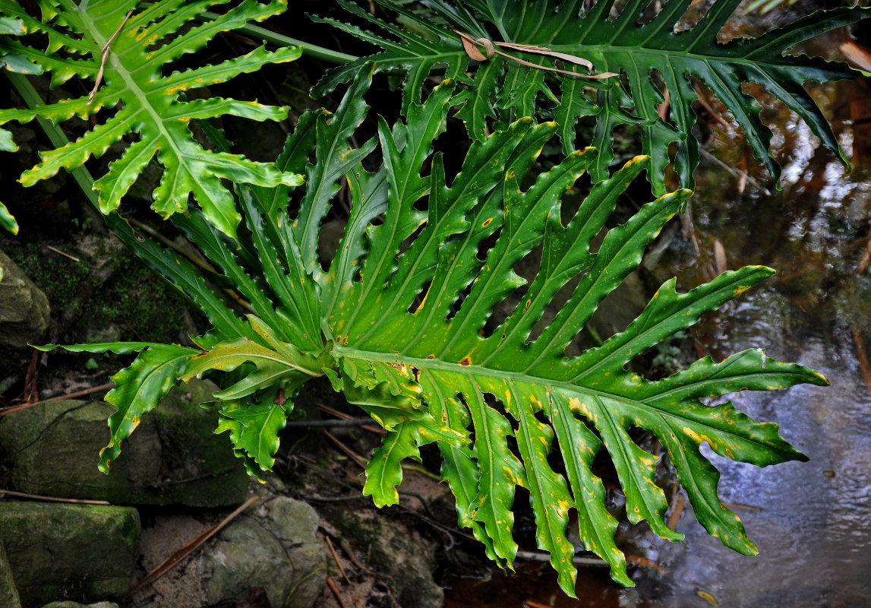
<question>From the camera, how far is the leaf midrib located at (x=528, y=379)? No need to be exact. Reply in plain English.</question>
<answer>The range from the camera to the leaf midrib located at (x=528, y=379) is 81 centimetres.</answer>
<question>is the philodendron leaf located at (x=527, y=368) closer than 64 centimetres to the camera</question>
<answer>Nope.</answer>
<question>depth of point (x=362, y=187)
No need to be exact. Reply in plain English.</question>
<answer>The camera sees point (x=362, y=187) at a depth of 85 centimetres.</answer>
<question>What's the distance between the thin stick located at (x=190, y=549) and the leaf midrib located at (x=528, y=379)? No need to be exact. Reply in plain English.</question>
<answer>Between the thin stick located at (x=190, y=549) and the leaf midrib located at (x=528, y=379), the distance is 50 centimetres.</answer>
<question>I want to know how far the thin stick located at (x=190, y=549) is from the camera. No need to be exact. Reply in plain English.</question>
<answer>The thin stick located at (x=190, y=549) is at a depth of 97 centimetres.</answer>
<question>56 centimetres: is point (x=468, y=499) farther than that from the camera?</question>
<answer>Yep.</answer>
